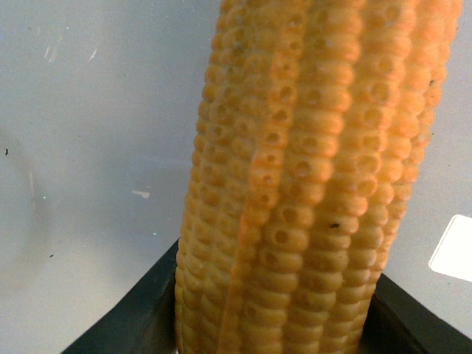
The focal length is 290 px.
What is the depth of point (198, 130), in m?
0.07
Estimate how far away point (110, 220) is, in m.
0.11
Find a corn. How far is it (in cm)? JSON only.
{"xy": [321, 94], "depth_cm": 4.7}
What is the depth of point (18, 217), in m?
0.11
